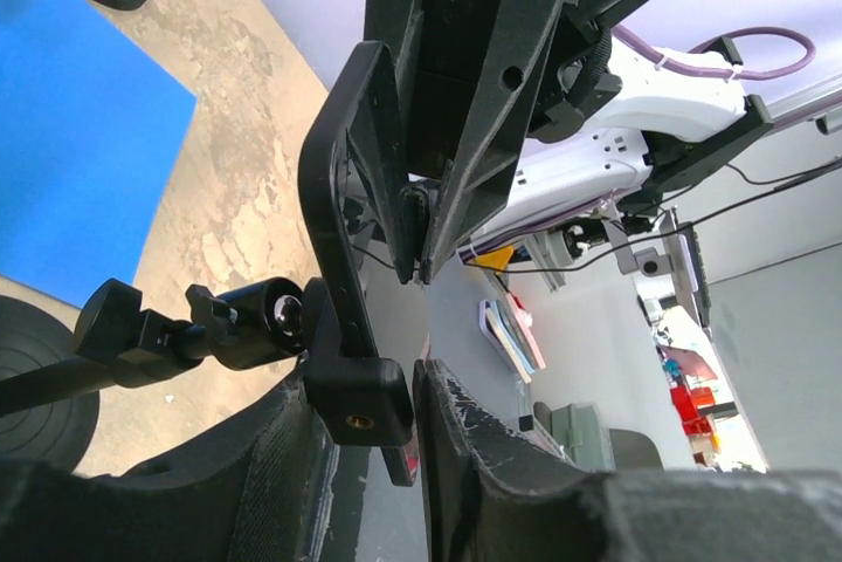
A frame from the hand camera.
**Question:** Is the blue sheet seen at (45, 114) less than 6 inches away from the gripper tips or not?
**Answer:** No

